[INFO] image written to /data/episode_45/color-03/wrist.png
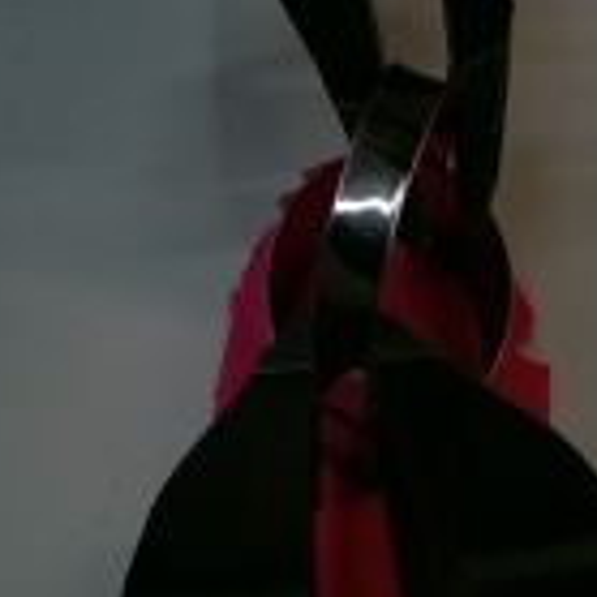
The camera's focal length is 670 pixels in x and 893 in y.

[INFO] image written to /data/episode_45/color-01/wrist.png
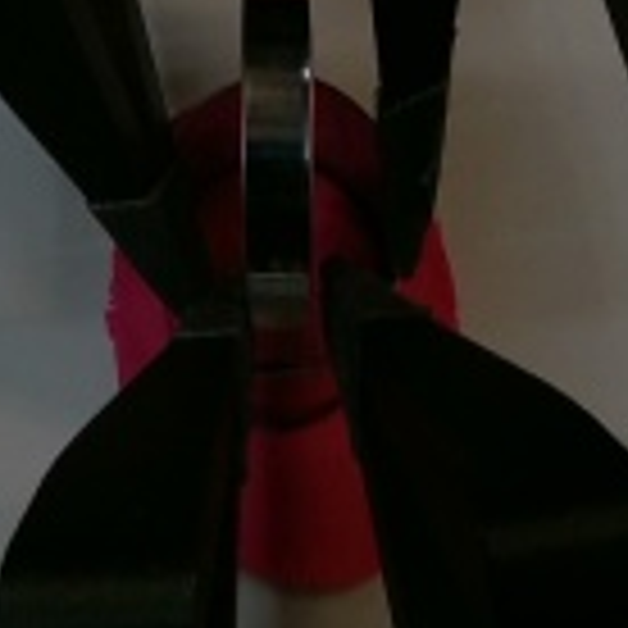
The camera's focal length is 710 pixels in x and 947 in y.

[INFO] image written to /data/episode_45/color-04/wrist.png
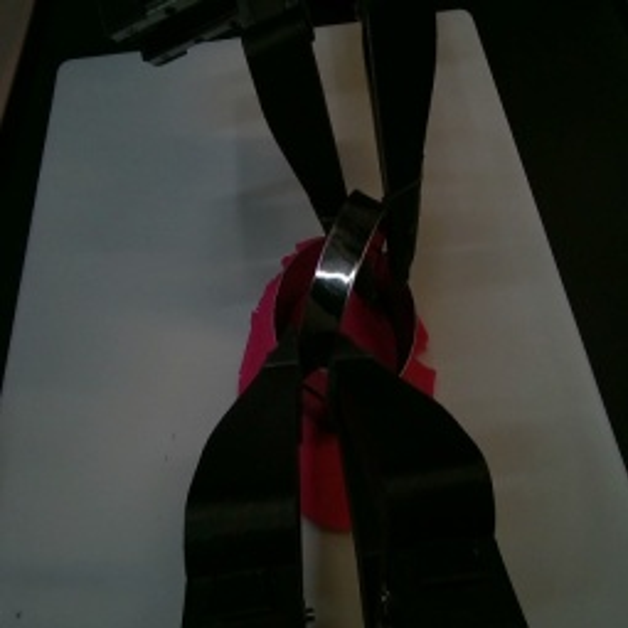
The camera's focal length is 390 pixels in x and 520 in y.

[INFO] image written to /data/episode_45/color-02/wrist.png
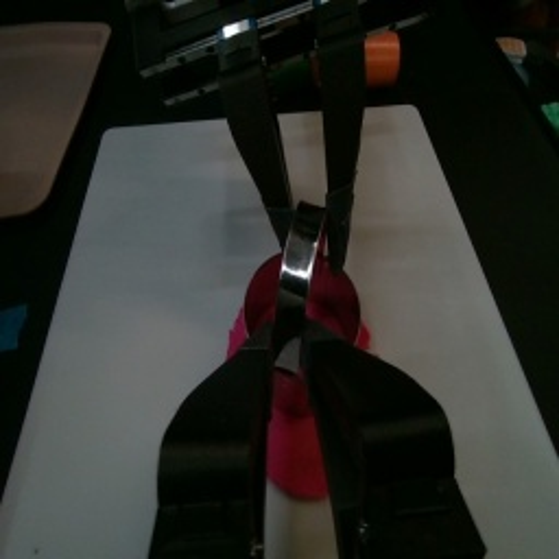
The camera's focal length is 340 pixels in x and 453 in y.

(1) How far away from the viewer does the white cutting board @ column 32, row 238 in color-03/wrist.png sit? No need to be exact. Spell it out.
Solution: Seventeen centimetres
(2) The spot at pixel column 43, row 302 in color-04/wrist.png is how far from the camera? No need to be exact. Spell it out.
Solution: Fifteen centimetres
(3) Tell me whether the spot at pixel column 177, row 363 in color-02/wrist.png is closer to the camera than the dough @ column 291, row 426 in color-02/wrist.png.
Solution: No
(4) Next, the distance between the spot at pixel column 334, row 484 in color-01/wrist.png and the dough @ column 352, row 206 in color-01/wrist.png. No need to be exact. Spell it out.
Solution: Four centimetres
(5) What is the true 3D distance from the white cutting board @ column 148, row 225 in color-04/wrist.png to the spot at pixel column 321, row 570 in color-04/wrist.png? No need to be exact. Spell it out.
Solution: Twelve centimetres
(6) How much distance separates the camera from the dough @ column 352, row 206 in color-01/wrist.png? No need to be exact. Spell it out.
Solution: Fifteen centimetres
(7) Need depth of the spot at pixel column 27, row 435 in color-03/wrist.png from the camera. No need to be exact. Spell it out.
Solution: Sixteen centimetres
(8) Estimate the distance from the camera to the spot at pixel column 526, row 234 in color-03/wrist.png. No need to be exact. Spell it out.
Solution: Sixteen centimetres
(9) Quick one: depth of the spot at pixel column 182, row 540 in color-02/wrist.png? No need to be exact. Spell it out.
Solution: Seven centimetres
